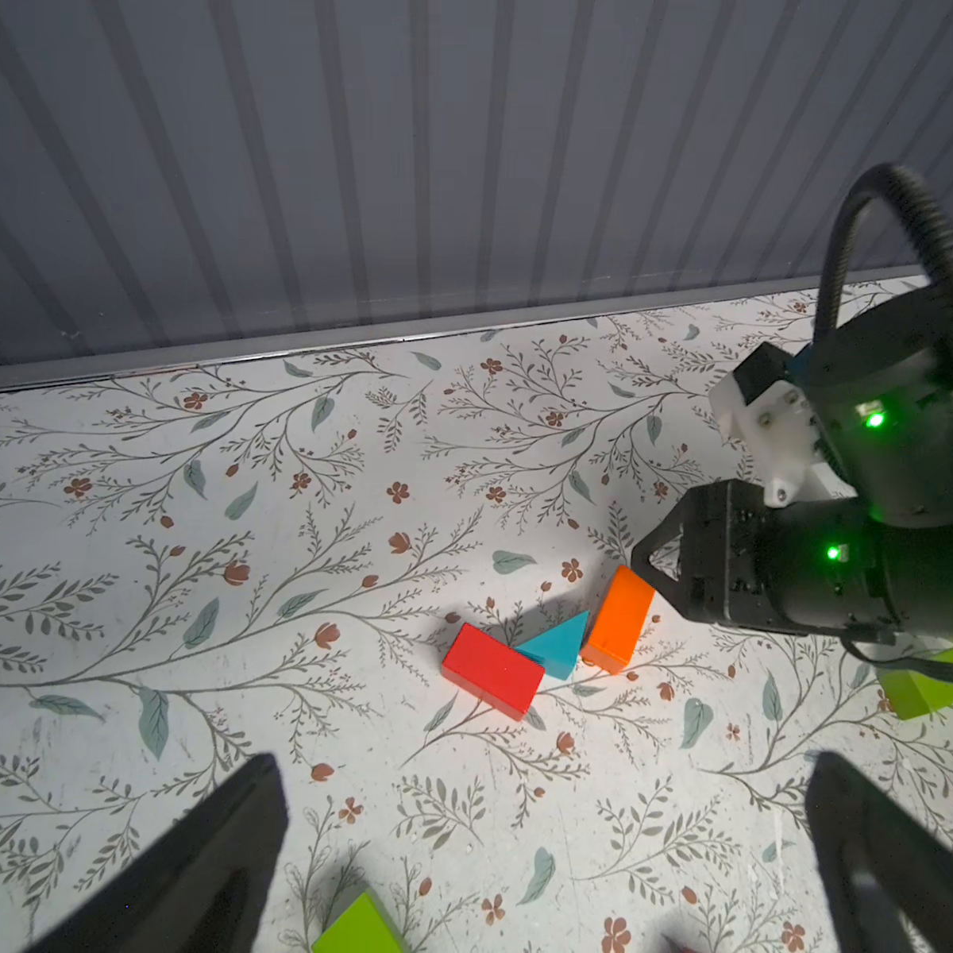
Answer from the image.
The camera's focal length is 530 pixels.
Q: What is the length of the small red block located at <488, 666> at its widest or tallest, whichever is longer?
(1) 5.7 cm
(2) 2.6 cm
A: 1
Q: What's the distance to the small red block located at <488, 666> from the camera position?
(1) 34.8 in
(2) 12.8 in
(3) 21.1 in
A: 2
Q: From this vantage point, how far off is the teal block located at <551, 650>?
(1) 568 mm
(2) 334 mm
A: 2
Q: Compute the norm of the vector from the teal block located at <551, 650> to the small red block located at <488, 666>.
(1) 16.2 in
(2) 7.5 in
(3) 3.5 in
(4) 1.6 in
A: 4
